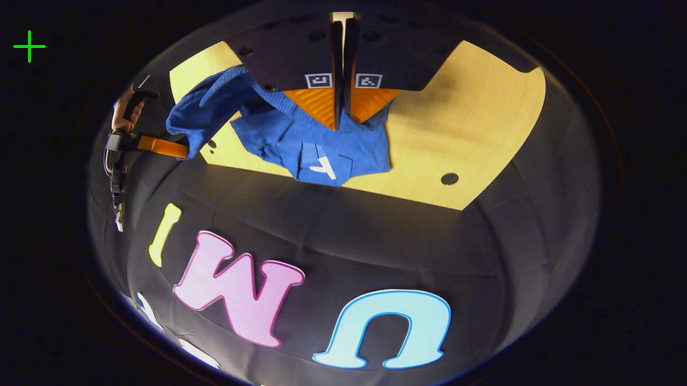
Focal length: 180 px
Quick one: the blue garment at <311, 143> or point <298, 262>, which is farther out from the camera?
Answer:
the blue garment at <311, 143>
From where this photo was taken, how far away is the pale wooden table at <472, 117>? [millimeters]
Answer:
260 mm
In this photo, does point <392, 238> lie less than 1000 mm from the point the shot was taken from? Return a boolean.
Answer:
true
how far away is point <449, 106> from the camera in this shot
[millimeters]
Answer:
264 mm
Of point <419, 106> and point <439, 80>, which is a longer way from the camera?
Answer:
point <419, 106>
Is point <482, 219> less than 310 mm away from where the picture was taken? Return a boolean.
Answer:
false
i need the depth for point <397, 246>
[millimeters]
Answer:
438 mm
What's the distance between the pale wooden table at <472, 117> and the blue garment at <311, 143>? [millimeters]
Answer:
414 mm
